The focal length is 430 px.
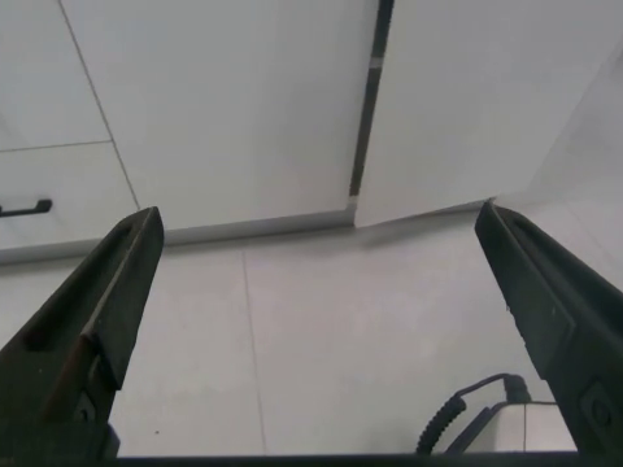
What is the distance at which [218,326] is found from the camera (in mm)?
794

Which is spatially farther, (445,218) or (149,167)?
(445,218)

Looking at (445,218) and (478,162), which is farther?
(445,218)

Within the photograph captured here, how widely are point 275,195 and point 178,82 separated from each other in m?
0.276

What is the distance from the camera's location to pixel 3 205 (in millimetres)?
673

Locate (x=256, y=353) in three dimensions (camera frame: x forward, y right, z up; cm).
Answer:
(76.6, -10.1, -21.7)

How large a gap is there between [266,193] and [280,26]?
0.992 ft

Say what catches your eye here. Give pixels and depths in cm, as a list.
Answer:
- floor tiles (305, 339): 79.0 cm

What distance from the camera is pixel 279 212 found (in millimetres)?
825

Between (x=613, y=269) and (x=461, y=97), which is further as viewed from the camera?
(x=613, y=269)

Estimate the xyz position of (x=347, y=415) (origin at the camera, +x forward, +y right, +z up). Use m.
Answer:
(0.710, 0.058, -0.304)

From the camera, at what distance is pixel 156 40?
20.91 inches

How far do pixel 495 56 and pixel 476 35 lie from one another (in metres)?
0.054

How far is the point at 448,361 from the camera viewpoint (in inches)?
30.99

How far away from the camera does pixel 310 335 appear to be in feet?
2.614

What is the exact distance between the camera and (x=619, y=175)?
1192 mm

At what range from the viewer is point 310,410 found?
712 mm

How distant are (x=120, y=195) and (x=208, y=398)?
37.5 cm
